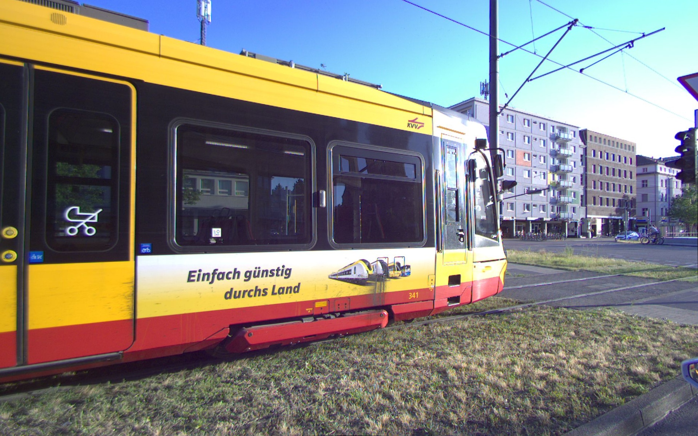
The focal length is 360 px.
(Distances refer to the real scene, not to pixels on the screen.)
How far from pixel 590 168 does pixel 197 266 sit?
86165 millimetres

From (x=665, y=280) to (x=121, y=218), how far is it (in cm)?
1267

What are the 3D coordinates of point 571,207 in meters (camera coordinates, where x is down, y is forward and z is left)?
(-2.41, 69.52, -42.63)

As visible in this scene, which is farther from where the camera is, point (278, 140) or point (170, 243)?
point (278, 140)

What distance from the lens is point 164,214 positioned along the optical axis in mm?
3391

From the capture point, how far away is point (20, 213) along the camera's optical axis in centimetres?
284

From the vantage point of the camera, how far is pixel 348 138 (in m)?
4.29

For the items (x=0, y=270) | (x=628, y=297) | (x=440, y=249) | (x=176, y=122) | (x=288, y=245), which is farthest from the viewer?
(x=628, y=297)

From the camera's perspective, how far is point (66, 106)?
3.06m

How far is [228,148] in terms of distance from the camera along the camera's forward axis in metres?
5.74

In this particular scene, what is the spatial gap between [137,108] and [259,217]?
3198 mm

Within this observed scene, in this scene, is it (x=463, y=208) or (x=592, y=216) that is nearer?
(x=463, y=208)

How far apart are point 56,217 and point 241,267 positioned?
1566 millimetres

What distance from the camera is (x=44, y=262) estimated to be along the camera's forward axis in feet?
9.52

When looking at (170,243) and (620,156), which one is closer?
(170,243)

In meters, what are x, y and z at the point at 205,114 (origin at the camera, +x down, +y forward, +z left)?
(-0.99, 3.49, 1.43)

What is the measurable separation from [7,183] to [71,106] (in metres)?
0.75

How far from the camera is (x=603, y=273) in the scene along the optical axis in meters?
11.3

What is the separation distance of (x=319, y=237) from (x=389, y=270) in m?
1.10

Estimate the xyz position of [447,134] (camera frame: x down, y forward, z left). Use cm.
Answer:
(-126, 544, -145)

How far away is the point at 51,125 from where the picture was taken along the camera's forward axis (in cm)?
468

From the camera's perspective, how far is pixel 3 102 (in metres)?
2.80

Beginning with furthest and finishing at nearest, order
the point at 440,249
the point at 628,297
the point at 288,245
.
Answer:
1. the point at 628,297
2. the point at 440,249
3. the point at 288,245
